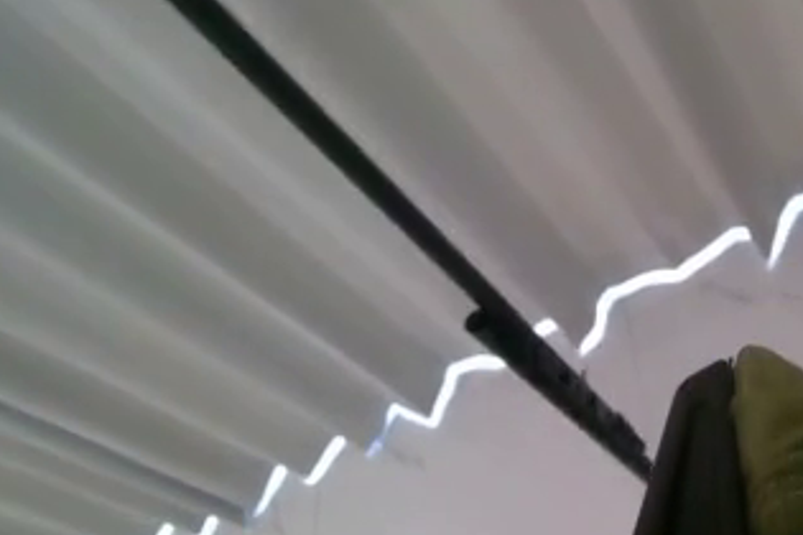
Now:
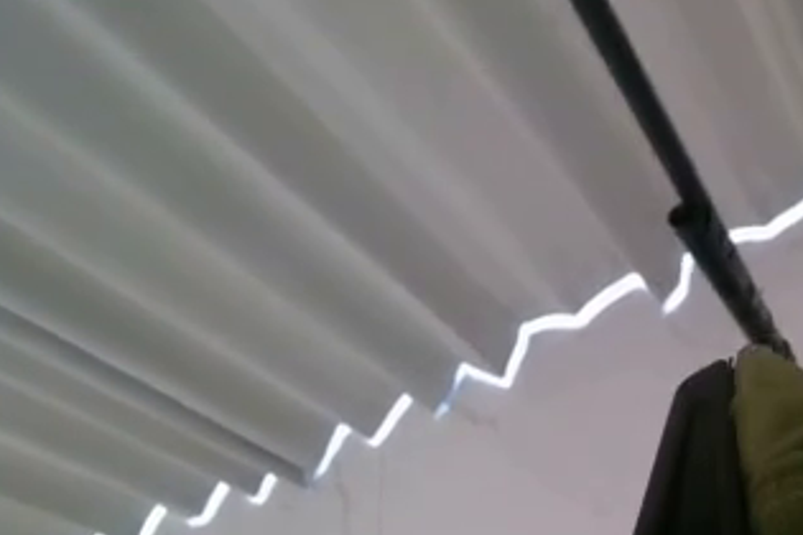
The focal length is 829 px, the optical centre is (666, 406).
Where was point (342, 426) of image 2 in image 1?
[280, 468]
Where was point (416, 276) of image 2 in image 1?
[336, 326]
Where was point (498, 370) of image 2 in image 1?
[425, 412]
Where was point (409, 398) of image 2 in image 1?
[342, 440]
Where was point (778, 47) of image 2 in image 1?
[667, 105]
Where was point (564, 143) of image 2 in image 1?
[466, 201]
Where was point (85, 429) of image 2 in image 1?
[25, 475]
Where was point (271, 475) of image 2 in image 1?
[212, 516]
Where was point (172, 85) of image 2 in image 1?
[75, 161]
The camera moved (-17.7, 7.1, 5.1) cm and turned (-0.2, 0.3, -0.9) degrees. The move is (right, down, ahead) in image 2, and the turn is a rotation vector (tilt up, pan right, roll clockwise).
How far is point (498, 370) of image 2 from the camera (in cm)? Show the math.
In image 1: (425, 412)
Lens distortion: small
Corrected for the turn = (425, 412) rotated by (0.2, -0.3, 0.9) degrees = (420, 405)
Shift in x = 420 - 498 = -78 px
Pixels from centre = 420 - 666 = -246 px
Depth = (focal length * move right - pixels from centre * move ahead) / shift = (829 * (-17.7) - (-246) * 5.1) / (-78) = (-14673.3 - (-1254.6)) / (-78) = -13418.7 / (-78) = 172.0 cm
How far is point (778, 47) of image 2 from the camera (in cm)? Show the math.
In image 1: (667, 105)
Lens distortion: small
Corrected for the turn = (667, 105) rotated by (0.2, -0.3, 0.9) degrees = (667, 102)
Shift in x = 667 - 778 = -111 px
Pixels from centre = 667 - 666 = 1 px
Depth = (focal length * move right - pixels from centre * move ahead) / shift = (829 * (-17.7) - 1 * 5.1) / (-111) = (-14673.3 - 5.1) / (-111) = -14678.4 / (-111) = 132.2 cm
